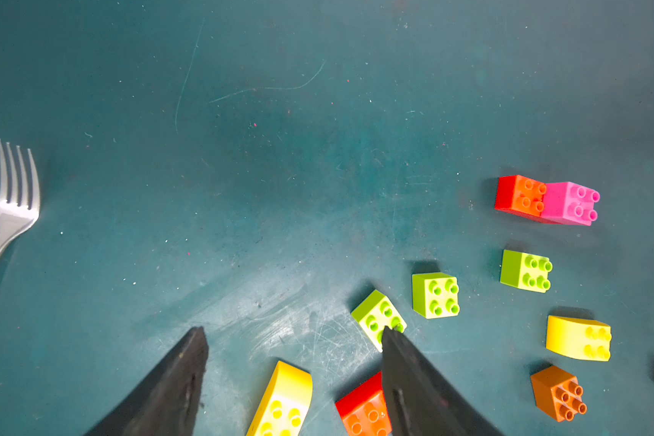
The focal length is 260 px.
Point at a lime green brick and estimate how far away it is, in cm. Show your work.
Position in the image: (374, 314)
Edges: (364, 331), (394, 308)
Apparent size = √((394 - 364)² + (331 - 308)²) = 38 px
Physical size ≈ 3.1 cm
Depth = focal length × physical size / apparent size = 260 × 3.1 / 38 = 21.2 cm
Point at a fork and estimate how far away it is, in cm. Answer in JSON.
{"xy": [17, 213], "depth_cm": 18.5}
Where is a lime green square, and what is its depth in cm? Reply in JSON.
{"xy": [433, 286], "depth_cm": 21.8}
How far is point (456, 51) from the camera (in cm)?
25.2
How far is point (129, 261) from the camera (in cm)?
19.9
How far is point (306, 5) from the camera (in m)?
0.230
